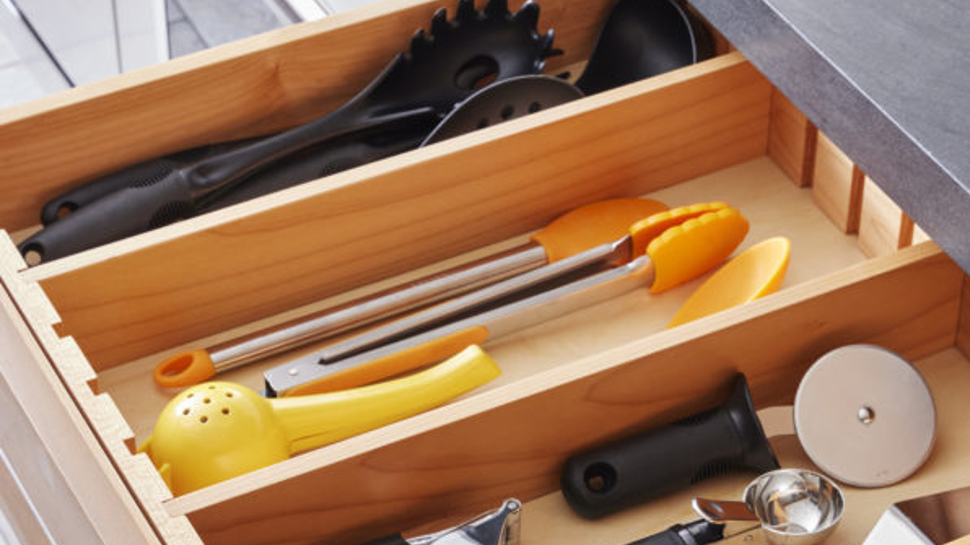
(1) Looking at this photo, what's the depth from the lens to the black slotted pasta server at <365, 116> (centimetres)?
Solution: Around 155.6 centimetres.
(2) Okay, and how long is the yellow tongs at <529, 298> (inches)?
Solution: Looks like 10.6 inches.
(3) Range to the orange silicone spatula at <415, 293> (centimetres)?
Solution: The camera is 148.0 centimetres from the orange silicone spatula at <415, 293>.
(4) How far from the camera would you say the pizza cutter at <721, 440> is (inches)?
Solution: Around 55.3 inches.
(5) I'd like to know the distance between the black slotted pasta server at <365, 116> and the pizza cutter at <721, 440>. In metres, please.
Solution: That's roughly 0.305 metres.
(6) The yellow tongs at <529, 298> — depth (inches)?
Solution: Approximately 58.6 inches.
